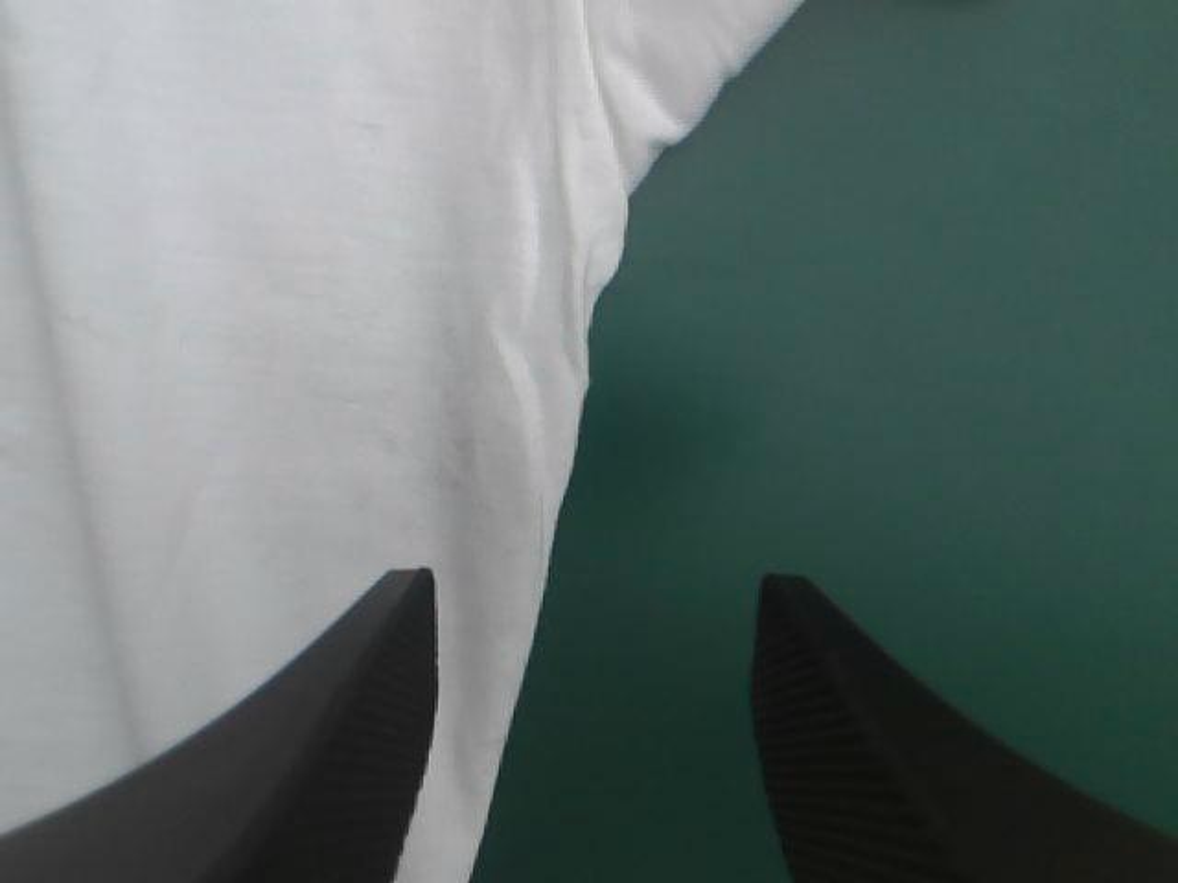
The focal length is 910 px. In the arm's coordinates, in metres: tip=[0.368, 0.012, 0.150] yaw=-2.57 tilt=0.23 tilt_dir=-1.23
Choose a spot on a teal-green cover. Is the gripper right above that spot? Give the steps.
Teal-green cover: at (923, 276)
Where the gripper would land: (573, 497)
Error right in the image: about 0.075 m
Error up in the image: about 0.049 m
Image right, in the arm's axes = (cos(yaw), sin(yaw)) = (cos(-2.57), sin(-2.57)) = (-0.841, -0.541)
Image up, in the arm's axes = (-sin(yaw), cos(yaw)) = (0.541, -0.841)
Move = error right * image right + error up * image up = 0.075 * (-0.841, -0.541) + 0.049 * (0.541, -0.841) = (-0.037, -0.082) m
New position = tip + move = (0.368, 0.012) + (-0.037, -0.082) = (0.331, -0.070) m
Distance to move = sqrt((-0.037)^2 + (-0.082)^2) = 0.090 m
Lined up (within 0.02 m)? 0.090 >= 0.02, so no
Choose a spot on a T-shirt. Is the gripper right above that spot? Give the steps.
T-shirt: at (277, 276)
Where the gripper would land: (573, 497)
Error right in the image: about -0.062 m
Error up in the image: about 0.046 m
Image right, in the arm's axes = (cos(yaw), sin(yaw)) = (cos(-2.57), sin(-2.57)) = (-0.841, -0.541)
Image up, in the arm's axes = (-sin(yaw), cos(yaw)) = (0.541, -0.841)
Move = error right * image right + error up * image up = -0.062 * (-0.841, -0.541) + 0.046 * (0.541, -0.841) = (0.077, -0.005) m
New position = tip + move = (0.368, 0.012) + (0.077, -0.005) = (0.445, 0.007) m
Distance to move = sqrt(0.077^2 + (-0.005)^2) = 0.077 m
Lined up (within 0.02 m)? 0.077 >= 0.02, so no
